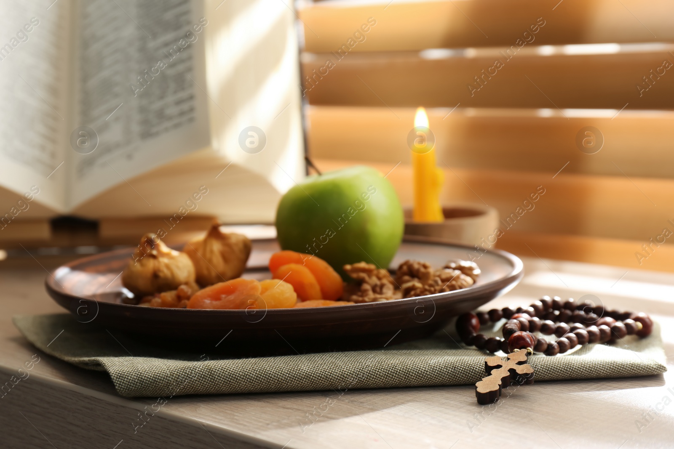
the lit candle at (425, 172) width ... 2.1 centimeters
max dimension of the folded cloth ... 31.5 centimeters
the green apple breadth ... 8.0 centimeters
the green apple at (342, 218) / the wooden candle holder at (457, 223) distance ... 11.6 centimeters
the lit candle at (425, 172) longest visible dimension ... 8.5 centimeters
